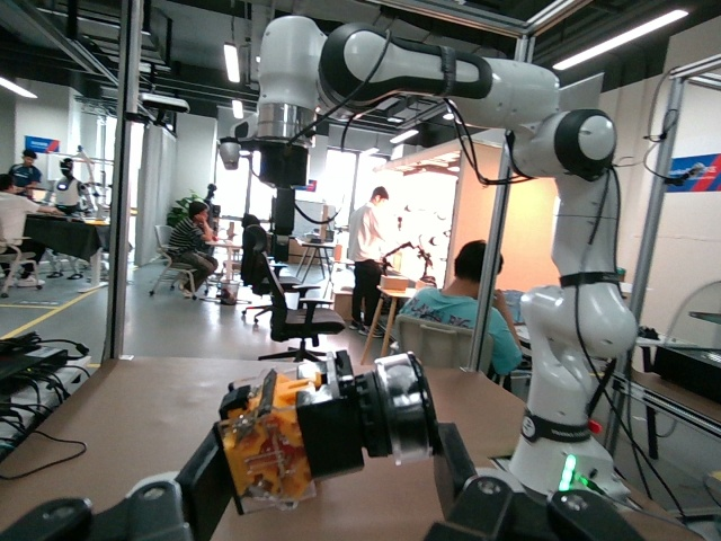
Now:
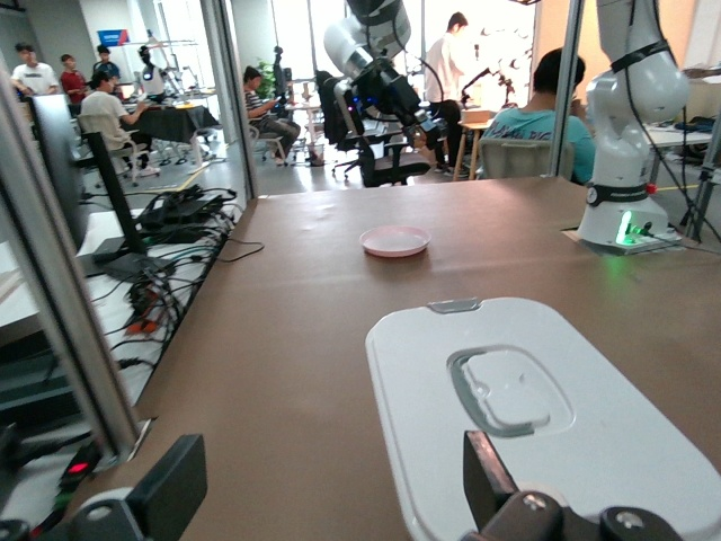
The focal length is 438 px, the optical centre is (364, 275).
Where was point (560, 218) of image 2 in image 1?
[486, 437]
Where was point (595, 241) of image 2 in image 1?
[533, 487]
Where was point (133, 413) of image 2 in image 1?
out of view
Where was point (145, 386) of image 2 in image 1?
out of view
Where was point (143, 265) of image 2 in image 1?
out of view
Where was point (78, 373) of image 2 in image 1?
out of view
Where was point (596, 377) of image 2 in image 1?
out of view
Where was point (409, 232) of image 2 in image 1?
hidden
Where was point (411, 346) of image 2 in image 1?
out of view
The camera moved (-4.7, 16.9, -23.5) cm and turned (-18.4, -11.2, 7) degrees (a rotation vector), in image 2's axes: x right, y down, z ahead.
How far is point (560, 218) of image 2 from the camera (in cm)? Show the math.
Same point in image 1: (486, 437)
Lens distortion: small
Without the rotation = (486, 437) rotated by (18.4, 11.2, -7) degrees = (586, 275)
Disparity in y = 275 - 218 = 57 px
Pixels from centre = 275 - 275 = 0 px
Depth = (focal length * move down - pixels from centre * move ahead) / disparity = (438 * 16.9 - 0 * (-23.5)) / 57 = (7402.2 - 0) / 57 = 7402.2 / 57 = 129.9 cm
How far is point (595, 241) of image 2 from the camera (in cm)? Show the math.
Same point in image 1: (533, 487)
Lens distortion: small
Without the rotation = (533, 487) rotated by (18.4, 11.2, -7) degrees = (637, 318)
Disparity in y = 318 - 241 = 77 px
Pixels from centre = 318 - 275 = 43 px
Depth = (focal length * move down - pixels from centre * move ahead) / disparity = (438 * 16.9 - 43 * (-23.5)) / 77 = (7402.2 - (-1010.5)) / 77 = 8412.7 / 77 = 109.3 cm
